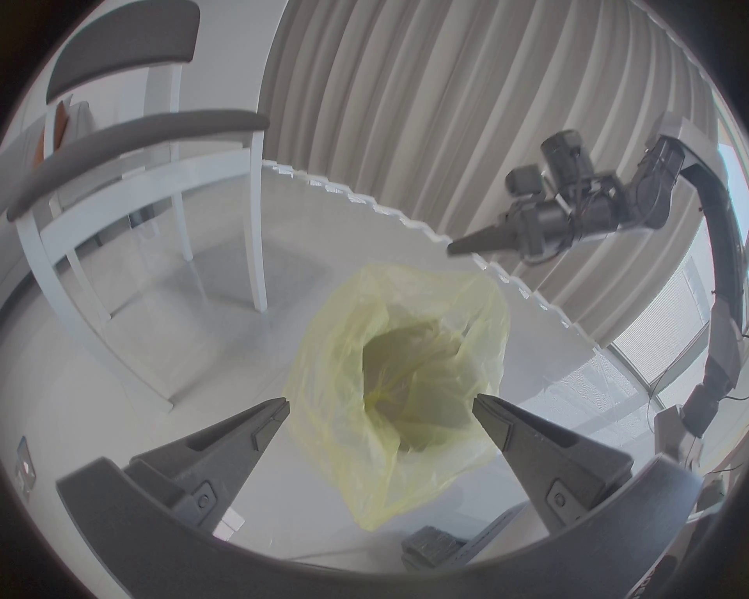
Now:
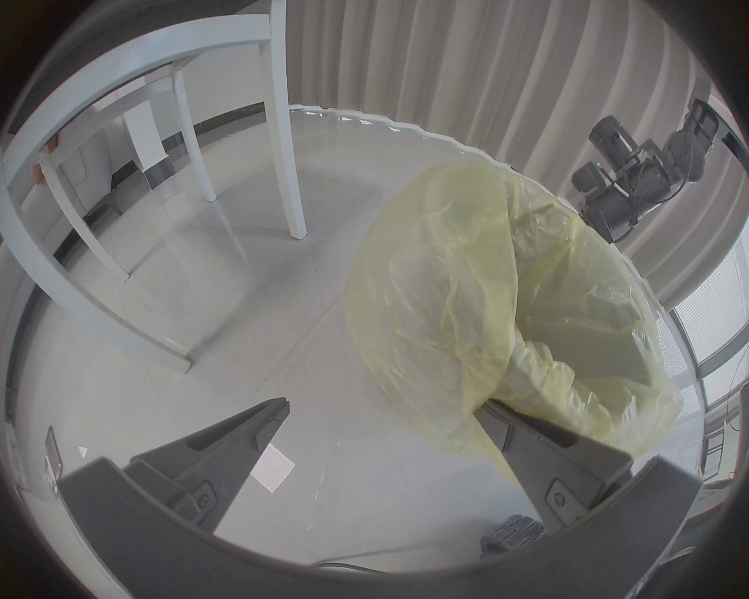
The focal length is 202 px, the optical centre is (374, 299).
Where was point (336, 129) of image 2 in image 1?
[303, 196]
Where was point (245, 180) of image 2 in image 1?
[218, 244]
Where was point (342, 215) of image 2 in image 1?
[297, 292]
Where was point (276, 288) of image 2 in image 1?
[242, 352]
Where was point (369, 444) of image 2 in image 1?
[309, 470]
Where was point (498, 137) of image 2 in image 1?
[441, 211]
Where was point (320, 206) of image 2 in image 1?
[280, 281]
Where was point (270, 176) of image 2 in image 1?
[240, 244]
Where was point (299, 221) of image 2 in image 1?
[262, 298]
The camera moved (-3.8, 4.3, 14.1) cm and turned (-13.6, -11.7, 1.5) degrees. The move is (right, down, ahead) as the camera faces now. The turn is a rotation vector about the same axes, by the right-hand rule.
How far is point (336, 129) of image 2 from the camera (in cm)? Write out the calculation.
In image 1: (303, 196)
Lens distortion: too large to triangulate
Depth by eye ≈ 90.6 cm
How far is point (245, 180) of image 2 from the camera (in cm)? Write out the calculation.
In image 1: (218, 244)
Lens distortion: too large to triangulate
Depth by eye ≈ 54.7 cm
